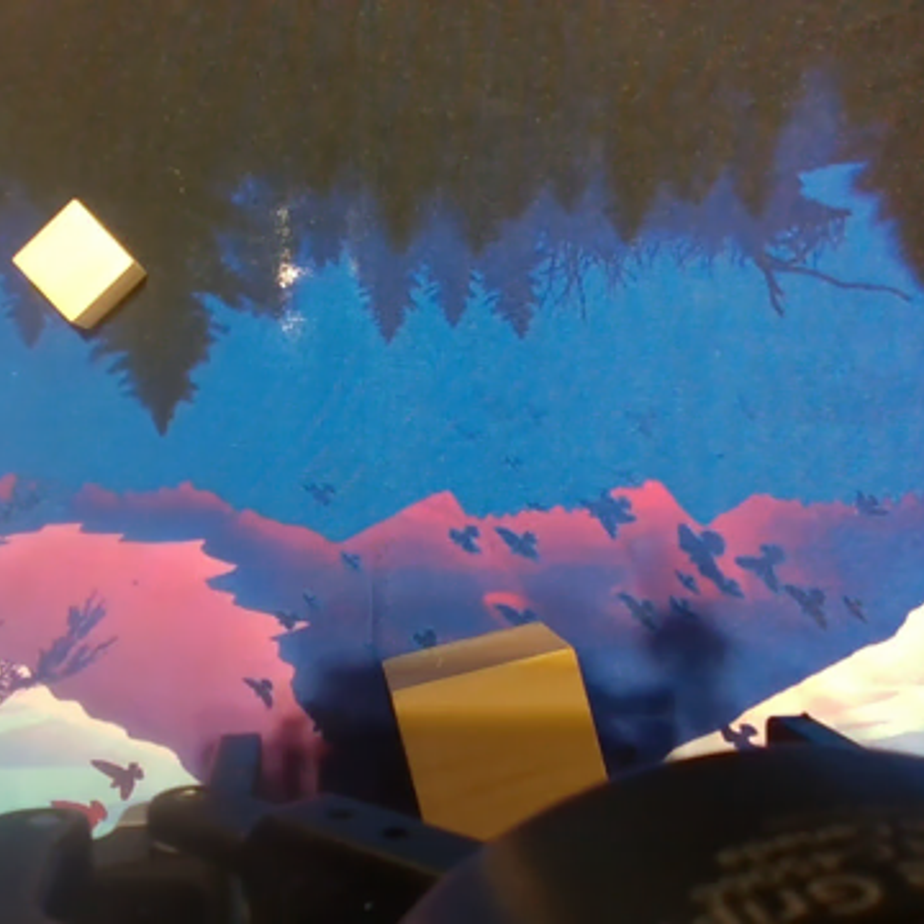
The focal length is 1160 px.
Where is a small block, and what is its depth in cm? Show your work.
Pixel: (73, 260)
Opposite edges: (42, 229), (116, 304)
Size in pixels = sqrt((116 - 42)**2 + (304 - 229)**2) = 105 px
True size ~ 3.5 cm
Depth = focal length * true size / size in pixels = 1160 * 3.5 / 105 = 38.7 cm
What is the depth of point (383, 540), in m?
0.425
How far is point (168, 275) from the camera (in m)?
0.424
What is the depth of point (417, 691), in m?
0.371
